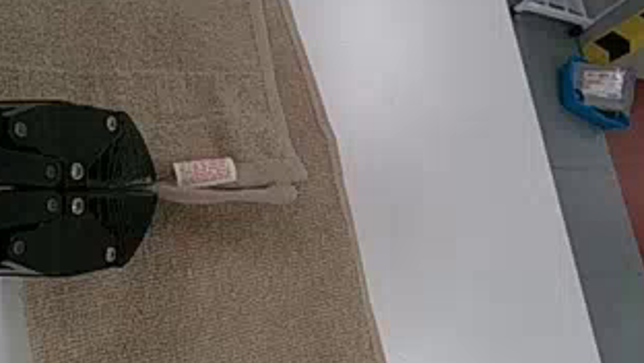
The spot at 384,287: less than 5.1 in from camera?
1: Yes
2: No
2
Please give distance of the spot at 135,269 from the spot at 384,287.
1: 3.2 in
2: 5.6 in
2
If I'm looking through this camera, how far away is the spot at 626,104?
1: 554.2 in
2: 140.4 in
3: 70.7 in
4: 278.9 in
3
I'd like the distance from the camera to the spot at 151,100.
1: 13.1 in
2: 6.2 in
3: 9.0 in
3
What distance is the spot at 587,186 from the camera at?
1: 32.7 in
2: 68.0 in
2
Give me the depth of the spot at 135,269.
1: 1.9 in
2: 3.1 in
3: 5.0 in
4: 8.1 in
4
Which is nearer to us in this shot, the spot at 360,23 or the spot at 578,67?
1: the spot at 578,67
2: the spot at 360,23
2
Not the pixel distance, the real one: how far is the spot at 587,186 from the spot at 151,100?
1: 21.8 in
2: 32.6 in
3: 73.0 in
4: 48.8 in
3
